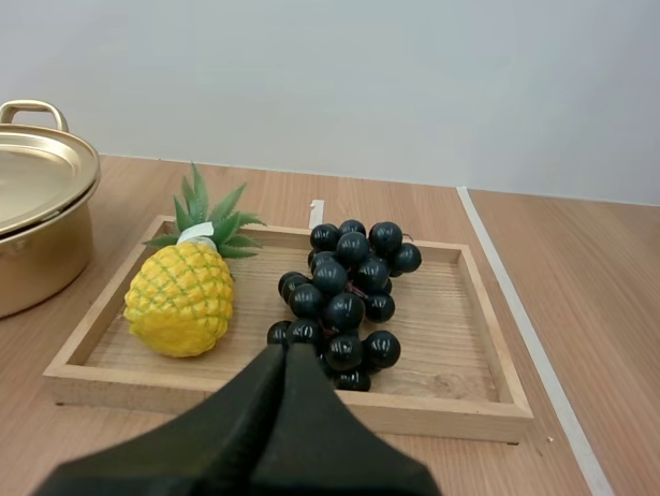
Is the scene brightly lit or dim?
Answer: The scene is brightly and fairly evenly lit, with soft highlights on the shiny surfaces.
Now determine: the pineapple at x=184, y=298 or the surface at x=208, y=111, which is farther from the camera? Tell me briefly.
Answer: I think the surface at x=208, y=111.
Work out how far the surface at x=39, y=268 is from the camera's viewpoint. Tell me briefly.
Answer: The camera is 0.272 meters from the surface at x=39, y=268.
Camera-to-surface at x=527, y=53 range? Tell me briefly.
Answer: 0.403 meters from the camera.
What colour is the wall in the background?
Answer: Pale bluish grey
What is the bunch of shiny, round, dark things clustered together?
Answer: It looks like a bunch of black grapes, probably artificial.
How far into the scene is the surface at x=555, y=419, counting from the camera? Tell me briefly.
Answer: Its depth is about 0.247 meters.
